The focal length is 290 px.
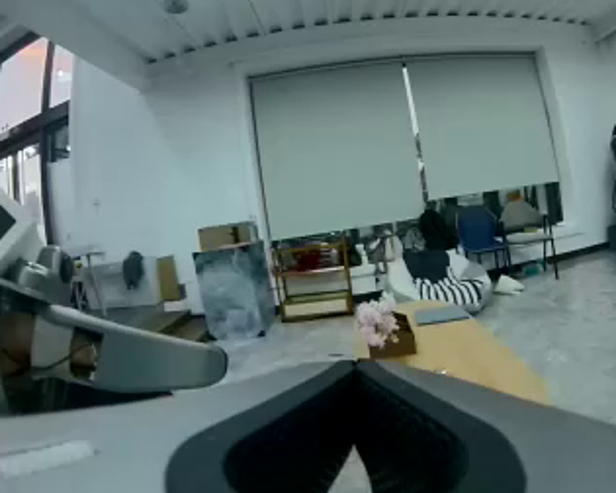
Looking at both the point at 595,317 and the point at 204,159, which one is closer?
the point at 595,317

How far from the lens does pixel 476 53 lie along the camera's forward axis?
8.402ft

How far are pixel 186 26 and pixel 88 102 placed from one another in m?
1.773

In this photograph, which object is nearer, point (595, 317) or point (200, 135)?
point (595, 317)

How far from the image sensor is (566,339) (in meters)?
1.305

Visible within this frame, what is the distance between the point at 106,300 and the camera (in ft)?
10.031

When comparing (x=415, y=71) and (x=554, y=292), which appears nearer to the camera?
(x=554, y=292)

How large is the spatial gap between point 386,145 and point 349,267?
51.57 inches

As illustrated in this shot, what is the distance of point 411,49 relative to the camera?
102.22 inches

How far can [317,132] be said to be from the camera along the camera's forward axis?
9.613 feet

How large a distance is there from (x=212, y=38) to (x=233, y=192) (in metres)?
1.636

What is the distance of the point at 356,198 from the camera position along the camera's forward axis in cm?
296.2

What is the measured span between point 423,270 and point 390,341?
177.1cm

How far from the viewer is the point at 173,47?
264.7cm

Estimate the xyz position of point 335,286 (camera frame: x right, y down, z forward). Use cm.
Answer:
(26.1, 39.3, 286.0)

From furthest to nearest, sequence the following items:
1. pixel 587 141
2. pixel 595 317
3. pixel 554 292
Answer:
pixel 587 141, pixel 554 292, pixel 595 317

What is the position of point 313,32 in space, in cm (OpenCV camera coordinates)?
(-0.1, -215.9, 255.0)

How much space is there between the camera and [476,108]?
2654 millimetres

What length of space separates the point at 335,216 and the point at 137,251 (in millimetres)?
2216

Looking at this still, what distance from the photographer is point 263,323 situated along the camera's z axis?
250.4cm

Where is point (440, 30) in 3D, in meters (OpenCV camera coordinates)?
(1.317, -2.230, 2.362)

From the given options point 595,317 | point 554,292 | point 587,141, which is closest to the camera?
point 595,317

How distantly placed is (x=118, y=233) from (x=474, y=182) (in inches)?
157.11
